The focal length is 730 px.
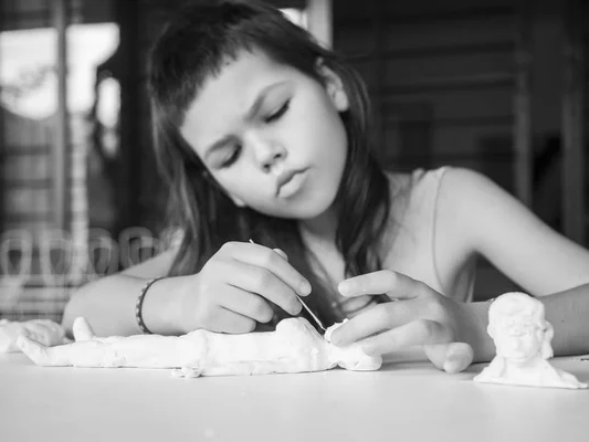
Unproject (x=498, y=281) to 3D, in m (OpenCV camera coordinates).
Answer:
(1.06, 0.31, 3.77)

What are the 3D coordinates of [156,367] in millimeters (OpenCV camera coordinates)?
(-115, 122, 613)

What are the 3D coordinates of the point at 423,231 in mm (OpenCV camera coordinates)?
(190, 15, 1073)

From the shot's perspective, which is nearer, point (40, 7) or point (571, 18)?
point (571, 18)

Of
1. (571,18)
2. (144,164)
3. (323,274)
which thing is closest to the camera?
(323,274)

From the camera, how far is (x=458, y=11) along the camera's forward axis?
3941 mm

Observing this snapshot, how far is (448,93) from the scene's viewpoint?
3.91m

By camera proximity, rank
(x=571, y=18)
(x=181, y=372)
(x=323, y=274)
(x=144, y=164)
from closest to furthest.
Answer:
1. (x=181, y=372)
2. (x=323, y=274)
3. (x=571, y=18)
4. (x=144, y=164)

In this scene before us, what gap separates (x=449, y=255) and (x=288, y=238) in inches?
9.3

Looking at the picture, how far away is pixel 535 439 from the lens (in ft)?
1.15

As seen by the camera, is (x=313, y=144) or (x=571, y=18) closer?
(x=313, y=144)

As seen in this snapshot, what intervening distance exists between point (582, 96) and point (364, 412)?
139 inches

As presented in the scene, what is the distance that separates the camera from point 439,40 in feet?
13.0

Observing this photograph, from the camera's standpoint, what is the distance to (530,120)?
12.0 ft

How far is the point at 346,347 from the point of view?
0.58 metres

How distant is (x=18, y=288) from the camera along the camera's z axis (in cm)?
417

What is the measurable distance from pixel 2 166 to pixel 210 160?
410cm

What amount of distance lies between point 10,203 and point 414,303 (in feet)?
14.8

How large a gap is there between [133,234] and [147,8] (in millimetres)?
1386

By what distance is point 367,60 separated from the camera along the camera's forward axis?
158 inches

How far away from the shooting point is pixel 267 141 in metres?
0.87

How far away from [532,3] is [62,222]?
2.96 meters

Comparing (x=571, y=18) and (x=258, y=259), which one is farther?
(x=571, y=18)
